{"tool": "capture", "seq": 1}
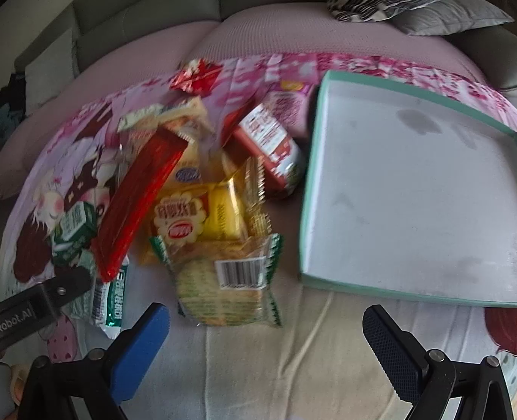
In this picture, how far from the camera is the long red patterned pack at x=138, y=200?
5.7 in
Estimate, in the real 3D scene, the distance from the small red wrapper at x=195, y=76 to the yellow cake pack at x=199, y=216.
8.4 in
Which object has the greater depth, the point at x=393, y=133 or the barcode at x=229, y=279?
The point at x=393, y=133
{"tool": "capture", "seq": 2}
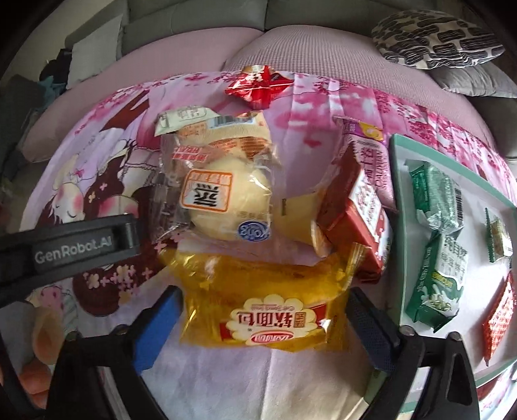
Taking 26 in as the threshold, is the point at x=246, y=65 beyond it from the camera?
No
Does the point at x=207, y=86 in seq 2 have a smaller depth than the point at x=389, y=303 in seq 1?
No
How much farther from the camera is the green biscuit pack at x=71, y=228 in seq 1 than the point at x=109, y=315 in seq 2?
2.5 in
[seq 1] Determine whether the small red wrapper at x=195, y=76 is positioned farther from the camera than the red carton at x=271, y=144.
Yes
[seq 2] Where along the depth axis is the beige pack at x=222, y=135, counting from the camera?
5.8 in
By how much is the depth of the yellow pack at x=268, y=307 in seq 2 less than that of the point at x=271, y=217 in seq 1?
3.3 in
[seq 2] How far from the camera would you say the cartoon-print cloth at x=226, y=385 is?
3.8 in
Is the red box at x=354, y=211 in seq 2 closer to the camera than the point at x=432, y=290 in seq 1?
Yes
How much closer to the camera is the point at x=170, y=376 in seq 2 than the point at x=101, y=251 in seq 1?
2.1 in
